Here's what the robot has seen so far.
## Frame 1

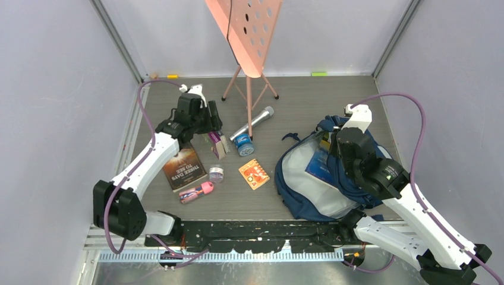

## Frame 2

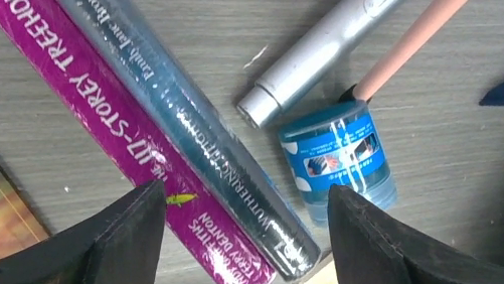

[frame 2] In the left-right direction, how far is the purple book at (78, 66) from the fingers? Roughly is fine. Left 6 cm
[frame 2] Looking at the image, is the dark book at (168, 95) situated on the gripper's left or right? Left
